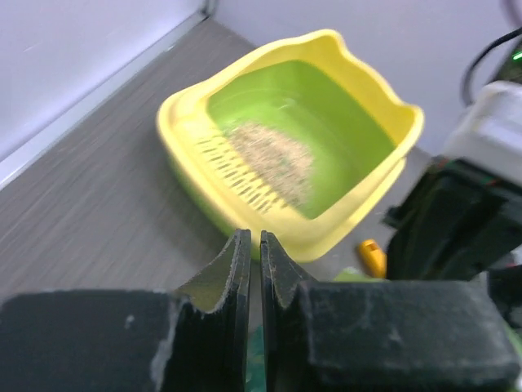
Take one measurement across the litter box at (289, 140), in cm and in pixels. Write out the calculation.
Real span: about 27.1 cm
Edge pixels: (217, 73), (367, 212)
Span in pixels = sqrt((367 - 217)^2 + (212 - 73)^2) = 205 px
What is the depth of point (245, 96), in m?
0.540
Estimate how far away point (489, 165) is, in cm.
18.6
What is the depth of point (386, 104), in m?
0.514
